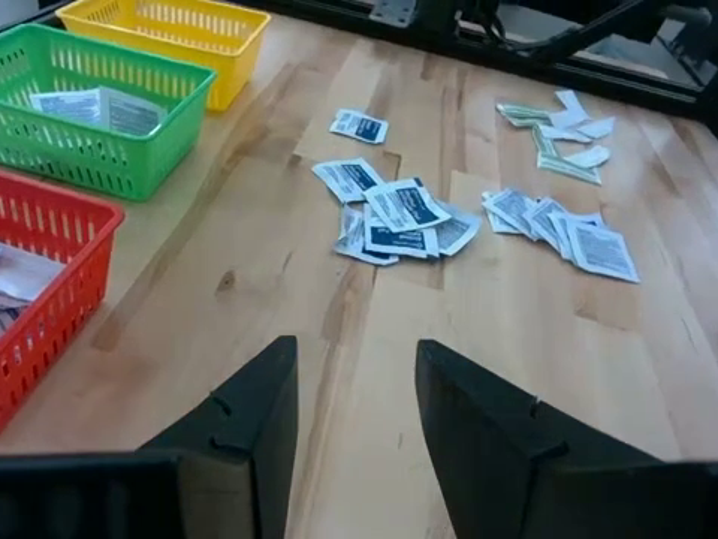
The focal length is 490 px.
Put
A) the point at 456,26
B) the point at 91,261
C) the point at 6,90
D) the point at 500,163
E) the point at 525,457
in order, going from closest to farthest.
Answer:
the point at 525,457 < the point at 91,261 < the point at 6,90 < the point at 500,163 < the point at 456,26

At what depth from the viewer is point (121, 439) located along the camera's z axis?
0.657ft

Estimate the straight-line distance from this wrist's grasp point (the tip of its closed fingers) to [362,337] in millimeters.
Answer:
162

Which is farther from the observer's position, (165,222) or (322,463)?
(165,222)

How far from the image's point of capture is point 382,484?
0.214 m

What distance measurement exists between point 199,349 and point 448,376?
18.3cm

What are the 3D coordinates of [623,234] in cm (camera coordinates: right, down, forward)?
(21.2, -2.8, 40.9)

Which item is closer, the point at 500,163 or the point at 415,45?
the point at 500,163

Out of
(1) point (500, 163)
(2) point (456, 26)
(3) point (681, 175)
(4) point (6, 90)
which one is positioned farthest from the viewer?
(2) point (456, 26)

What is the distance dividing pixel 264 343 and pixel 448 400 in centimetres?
17.9

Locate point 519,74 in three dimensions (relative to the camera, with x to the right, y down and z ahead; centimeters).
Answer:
(20.4, -25.0, 63.8)

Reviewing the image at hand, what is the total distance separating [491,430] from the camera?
0.072 m

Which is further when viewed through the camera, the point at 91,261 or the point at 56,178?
the point at 56,178

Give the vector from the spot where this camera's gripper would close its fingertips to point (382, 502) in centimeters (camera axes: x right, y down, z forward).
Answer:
(0.9, 8.0, 9.9)

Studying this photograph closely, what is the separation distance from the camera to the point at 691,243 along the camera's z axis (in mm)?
421

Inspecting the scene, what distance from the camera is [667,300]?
357mm

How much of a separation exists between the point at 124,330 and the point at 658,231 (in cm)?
41.8

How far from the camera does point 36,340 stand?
0.609 feet

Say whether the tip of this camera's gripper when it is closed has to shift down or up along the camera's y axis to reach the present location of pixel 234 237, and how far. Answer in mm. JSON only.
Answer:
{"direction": "up", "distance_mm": 41}

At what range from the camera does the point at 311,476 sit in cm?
20.9

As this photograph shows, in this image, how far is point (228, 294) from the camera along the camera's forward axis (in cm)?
27.2

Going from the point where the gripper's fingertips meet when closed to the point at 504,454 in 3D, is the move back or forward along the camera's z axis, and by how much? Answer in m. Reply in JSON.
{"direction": "back", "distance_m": 0.041}

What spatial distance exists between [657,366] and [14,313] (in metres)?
0.354

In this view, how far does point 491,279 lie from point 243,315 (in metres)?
0.167

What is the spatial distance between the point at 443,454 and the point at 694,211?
1.579 feet

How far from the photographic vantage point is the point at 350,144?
0.423m

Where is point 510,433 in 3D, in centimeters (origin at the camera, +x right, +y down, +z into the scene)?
(2.0, 2.2, 6.7)
